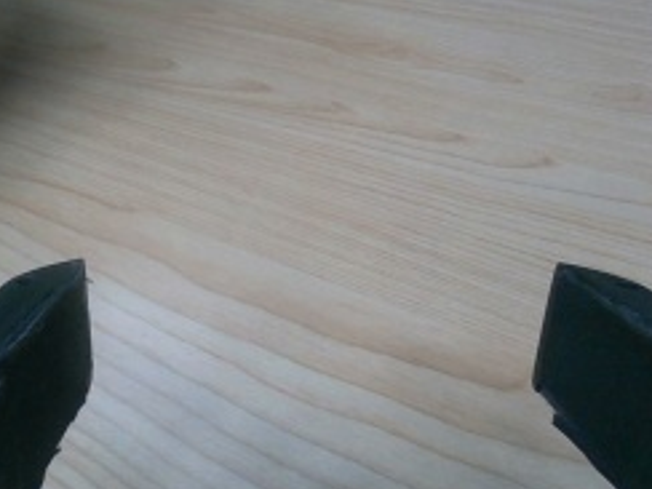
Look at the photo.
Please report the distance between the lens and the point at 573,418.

About 90 millimetres

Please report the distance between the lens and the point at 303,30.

About 302 millimetres

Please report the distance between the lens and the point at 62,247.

About 173 millimetres

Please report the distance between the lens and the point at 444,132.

About 237 millimetres

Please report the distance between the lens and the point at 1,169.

About 201 millimetres

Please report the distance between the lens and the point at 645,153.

About 234 millimetres

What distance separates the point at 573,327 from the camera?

About 90 millimetres

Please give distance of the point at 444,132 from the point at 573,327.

About 157 millimetres

